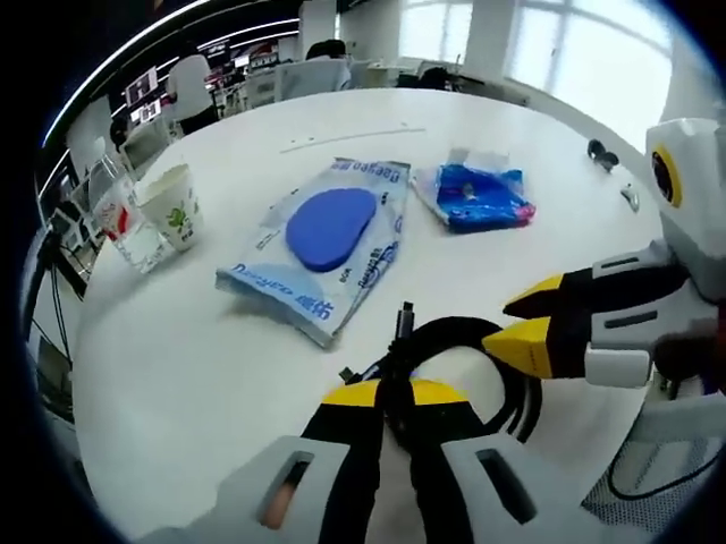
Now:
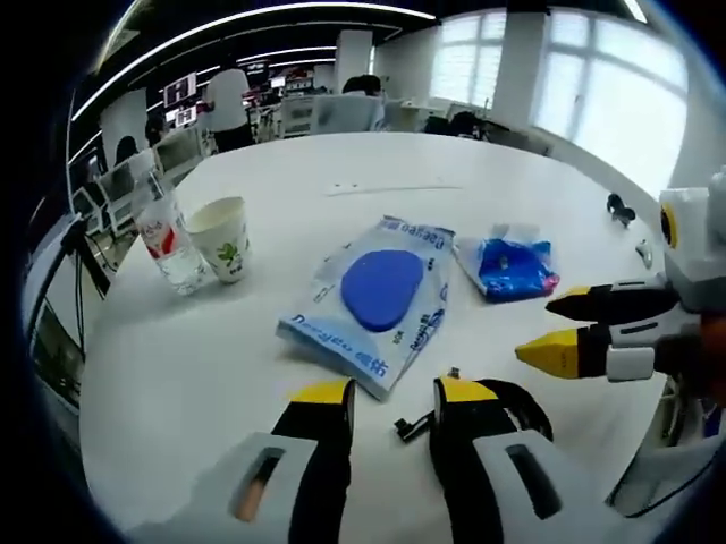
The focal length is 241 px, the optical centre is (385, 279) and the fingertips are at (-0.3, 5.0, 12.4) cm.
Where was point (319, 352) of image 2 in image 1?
[259, 300]
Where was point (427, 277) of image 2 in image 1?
[380, 211]
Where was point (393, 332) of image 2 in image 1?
[339, 270]
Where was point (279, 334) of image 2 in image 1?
[219, 286]
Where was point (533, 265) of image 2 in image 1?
[504, 195]
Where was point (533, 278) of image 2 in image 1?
[504, 207]
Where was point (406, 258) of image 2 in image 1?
[357, 195]
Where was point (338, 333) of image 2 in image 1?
[279, 278]
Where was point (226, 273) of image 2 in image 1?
[179, 241]
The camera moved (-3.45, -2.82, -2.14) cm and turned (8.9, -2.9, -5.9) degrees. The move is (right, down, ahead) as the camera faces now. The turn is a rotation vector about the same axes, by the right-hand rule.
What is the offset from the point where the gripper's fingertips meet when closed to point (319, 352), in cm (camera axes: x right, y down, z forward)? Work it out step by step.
In image 1: (259, 300)
Lens distortion: too large to triangulate
Estimated depth ≈ 17.7 cm
Right of the camera ≈ -5.2 cm
Down from the camera ≈ 5.7 cm
Offset = (right, down, depth) − fingertips = (-5.2, 5.7, 17.7) − (-0.3, 5.0, 12.4) = (-4.9, 0.7, 5.3) cm
Is that point where the fingertips would close? no
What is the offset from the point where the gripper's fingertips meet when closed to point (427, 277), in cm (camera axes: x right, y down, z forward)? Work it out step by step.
In image 1: (380, 211)
Lens distortion: small
With the camera's turn undone = (380, 211) rotated by (-8.9, 2.9, 5.9) degrees = (397, 250)
Shift in x = 397 − 427 = -30 px
Pixels from centre = 397 − 385 = 12 px
Depth = (focal length × move right − pixels from centre × move ahead) / shift = (241 × (-3.45) − 12 × (-2.14)) / (-30) = (-831.45 − (-25.68)) / (-30) = -805.77 / (-30) = 26.9 cm
Right of the camera = (x − centre x) × depth / focal length = (427 − 385) × 26.9 / 241 = 4.7 cm
Down from the camera = (y − centre y) × depth / focal length = (277 − 279) × 26.9 / 241 = -0.2 cm
Offset = (right, down, depth) − fingertips = (4.7, -0.2, 26.9) − (-0.3, 5.0, 12.4) = (5.0, -5.2, 14.5) cm
Is that point where the fingertips would close? no
